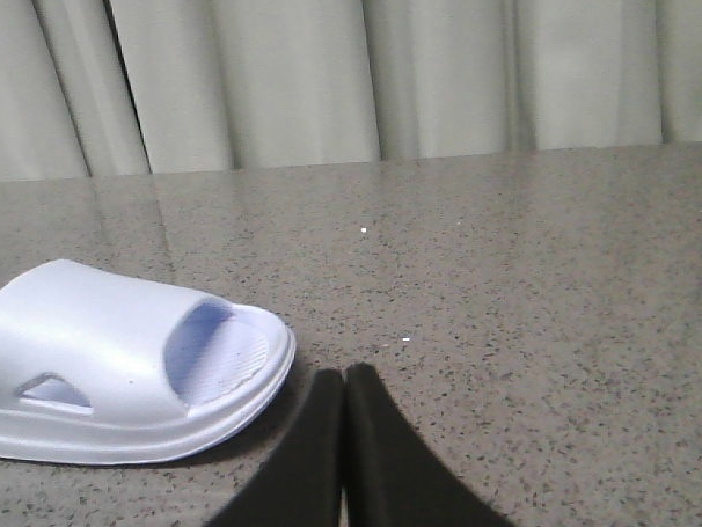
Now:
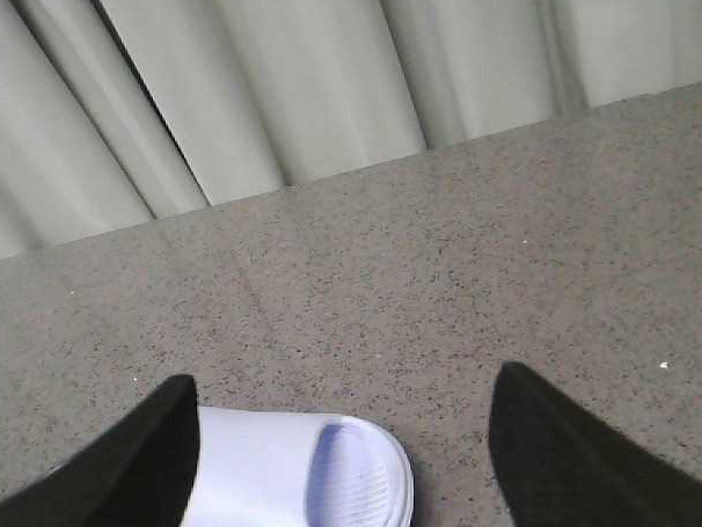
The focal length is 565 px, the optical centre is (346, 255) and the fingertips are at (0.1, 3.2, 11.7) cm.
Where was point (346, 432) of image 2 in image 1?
[235, 320]
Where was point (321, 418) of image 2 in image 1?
[209, 296]
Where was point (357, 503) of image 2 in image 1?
[227, 374]
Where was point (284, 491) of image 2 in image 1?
[146, 333]
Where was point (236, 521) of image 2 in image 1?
[80, 349]
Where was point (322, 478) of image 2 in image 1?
[198, 352]
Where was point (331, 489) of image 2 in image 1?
[204, 359]
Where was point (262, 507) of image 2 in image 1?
[115, 342]
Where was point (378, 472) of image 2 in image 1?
[258, 346]
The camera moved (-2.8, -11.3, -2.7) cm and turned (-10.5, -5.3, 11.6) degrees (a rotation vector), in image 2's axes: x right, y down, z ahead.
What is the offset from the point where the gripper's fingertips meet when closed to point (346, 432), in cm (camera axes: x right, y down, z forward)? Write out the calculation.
Match in image 1: (235, 320)
Lens distortion: small
Without the rotation = (235, 320) rotated by (10.5, 5.3, -11.6) degrees = (293, 232)
Parallax in y = 232 − 432 = -200 px
Pixels from centre = 232 − 255 = -23 px
Depth = (focal length × move down − pixels from centre × move ahead) / parallax = (565 × (-11.3) − (-23) × (-2.7)) / (-200) = (-6384.5 − 62.1) / (-200) = -6446.6 / (-200) = 32.2 cm
Right of the camera = (x − centre x) × depth / focal length = (346 − 346) × 32.2 / 565 = 0.0 cm
Down from the camera = (y − centre y) × depth / focal length = (432 − 255) × 32.2 / 565 = 10.1 cm
Offset = (right, down, depth) − fingertips = (0.0, 10.1, 32.2) − (0.1, 3.2, 11.7) = (-0.1, 6.9, 20.5) cm
Between the fingers? no
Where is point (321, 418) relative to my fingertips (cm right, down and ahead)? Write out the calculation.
Match in image 1: (209, 296)
Lens distortion: small
Without the rotation = (209, 296) rotated by (10.5, 5.3, -11.6) degrees = (264, 214)
Parallax in y = 214 − 418 = -204 px
Pixels from centre = 214 − 255 = -41 px
Depth = (focal length × move down − pixels from centre × move ahead) / parallax = (565 × (-11.3) − (-41) × (-2.7)) / (-204) = (-6384.5 − 110.7) / (-204) = -6495.2 / (-204) = 31.8 cm
Right of the camera = (x − centre x) × depth / focal length = (321 − 346) × 31.8 / 565 = -1.4 cm
Down from the camera = (y − centre y) × depth / focal length = (418 − 255) × 31.8 / 565 = 9.2 cm
Offset = (right, down, depth) − fingertips = (-1.4, 9.2, 31.8) − (0.1, 3.2, 11.7) = (-1.5, 6.0, 20.1) cm
Between the fingers? no
